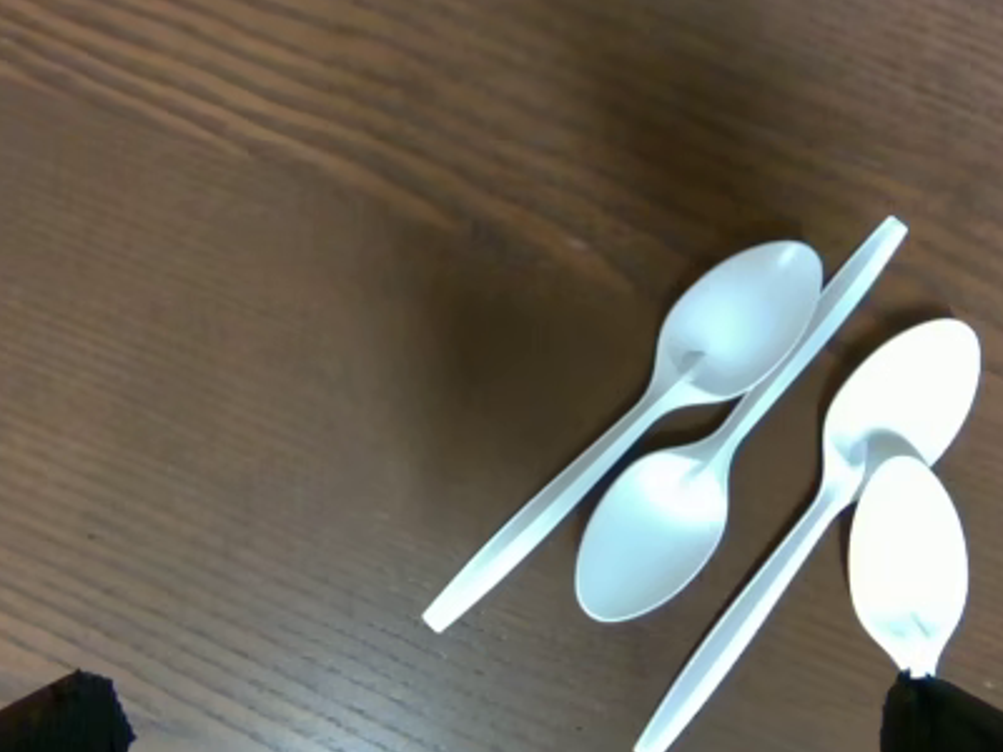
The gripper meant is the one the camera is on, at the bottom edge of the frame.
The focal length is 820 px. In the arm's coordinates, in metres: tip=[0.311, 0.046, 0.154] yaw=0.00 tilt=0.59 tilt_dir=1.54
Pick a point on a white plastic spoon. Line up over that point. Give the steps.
White plastic spoon: at (908, 547)
Going straight down, the gripper lands at: (476, 609)
Offset right in the image: about 0.134 m
Offset up in the image: about 0.021 m
Image right, in the arm's axes = (cos(yaw), sin(yaw)) = (cos(0.00), sin(0.00)) = (1.000, 0.000)
Image up, in the arm's axes = (-sin(yaw), cos(yaw)) = (0.000, 1.000)
Move = offset right * image right + offset up * image up = 0.134 * (1.000, 0.000) + 0.021 * (0.000, 1.000) = (0.134, 0.021) m
New position = tip + move = (0.311, 0.046) + (0.134, 0.021) = (0.445, 0.067) m
Distance to move = sqrt(0.134^2 + 0.021^2) = 0.136 m
Already lined up (within 0.02 m)? 0.136 >= 0.02, so no
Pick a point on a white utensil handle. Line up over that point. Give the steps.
White utensil handle: at (730, 635)
Going straight down, the gripper lands at: (476, 609)
Offset right in the image: about 0.080 m
Offset up in the image: about -0.007 m
Image right, in the arm's axes = (cos(yaw), sin(yaw)) = (cos(0.00), sin(0.00)) = (1.000, 0.000)
Image up, in the arm's axes = (-sin(yaw), cos(yaw)) = (0.000, 1.000)
Move = offset right * image right + offset up * image up = 0.080 * (1.000, 0.000) + (-0.007) * (0.000, 1.000) = (0.080, -0.007) m
New position = tip + move = (0.311, 0.046) + (0.080, -0.007) = (0.391, 0.039) m
Distance to move = sqrt(0.080^2 + (-0.007)^2) = 0.080 m
Already lined up (within 0.02 m)? 0.080 >= 0.02, so no
